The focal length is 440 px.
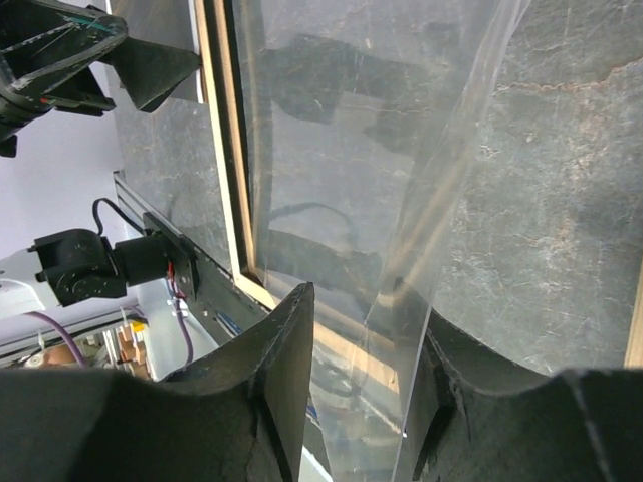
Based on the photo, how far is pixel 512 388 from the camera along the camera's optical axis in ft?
0.205

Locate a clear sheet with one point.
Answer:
(367, 151)

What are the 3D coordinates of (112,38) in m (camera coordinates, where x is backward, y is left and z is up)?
(-0.298, 0.138, 0.134)

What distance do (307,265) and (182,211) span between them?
0.285 meters

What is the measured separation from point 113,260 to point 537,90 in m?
0.544

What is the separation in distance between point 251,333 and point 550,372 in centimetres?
14.4

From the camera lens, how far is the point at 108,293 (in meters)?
0.564

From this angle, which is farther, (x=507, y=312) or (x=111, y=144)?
(x=111, y=144)

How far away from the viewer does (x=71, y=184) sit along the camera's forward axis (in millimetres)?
821

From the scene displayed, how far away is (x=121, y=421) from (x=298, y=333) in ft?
0.241

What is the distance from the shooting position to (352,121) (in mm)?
250

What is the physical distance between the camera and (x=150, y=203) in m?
0.676

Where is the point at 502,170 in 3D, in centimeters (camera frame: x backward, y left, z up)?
(-17.7, -7.6, 3.0)

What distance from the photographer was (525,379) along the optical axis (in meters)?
0.067

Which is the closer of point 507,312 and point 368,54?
point 507,312

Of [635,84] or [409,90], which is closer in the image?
[635,84]

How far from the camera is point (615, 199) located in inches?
5.63

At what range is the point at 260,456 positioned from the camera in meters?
0.070
